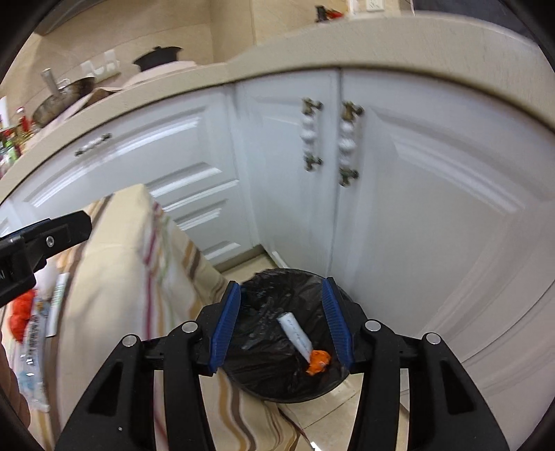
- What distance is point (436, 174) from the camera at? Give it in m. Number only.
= 0.176
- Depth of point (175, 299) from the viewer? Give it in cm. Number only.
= 28.5
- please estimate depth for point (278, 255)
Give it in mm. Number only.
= 751
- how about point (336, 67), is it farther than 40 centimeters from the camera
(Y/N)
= N.
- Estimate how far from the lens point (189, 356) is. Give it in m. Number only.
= 0.059
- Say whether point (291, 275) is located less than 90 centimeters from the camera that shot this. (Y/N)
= Y.
